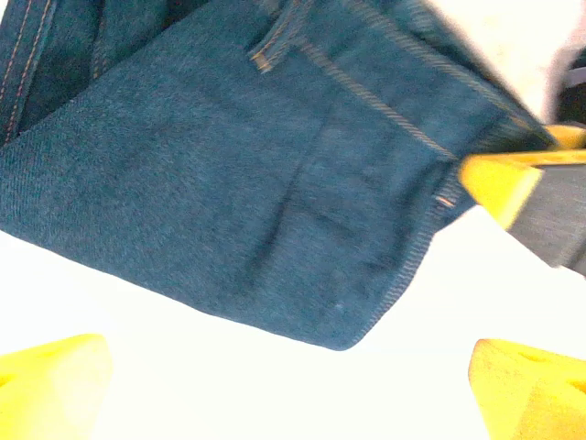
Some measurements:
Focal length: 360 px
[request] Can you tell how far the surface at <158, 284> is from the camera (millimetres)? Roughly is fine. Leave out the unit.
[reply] 193
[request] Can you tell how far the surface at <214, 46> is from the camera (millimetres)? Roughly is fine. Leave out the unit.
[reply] 191
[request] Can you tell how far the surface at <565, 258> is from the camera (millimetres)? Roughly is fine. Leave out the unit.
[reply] 179
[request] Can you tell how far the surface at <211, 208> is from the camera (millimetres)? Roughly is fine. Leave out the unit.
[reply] 195
